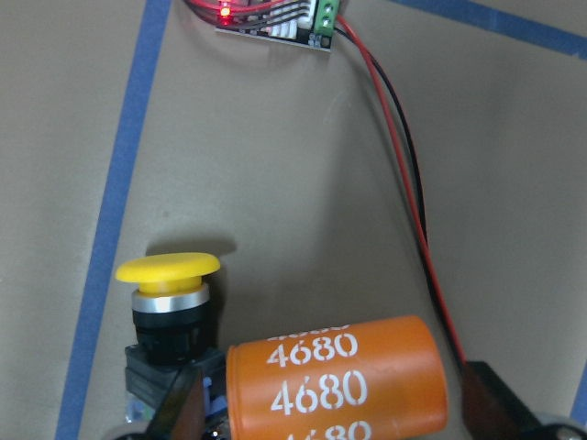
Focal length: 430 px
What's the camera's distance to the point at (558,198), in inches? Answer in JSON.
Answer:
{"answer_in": 8}
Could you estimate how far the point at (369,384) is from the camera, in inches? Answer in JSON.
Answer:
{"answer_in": 6}
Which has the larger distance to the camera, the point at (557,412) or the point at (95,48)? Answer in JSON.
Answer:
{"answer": "point at (557,412)"}
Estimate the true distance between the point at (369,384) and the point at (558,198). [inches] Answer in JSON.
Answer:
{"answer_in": 5}
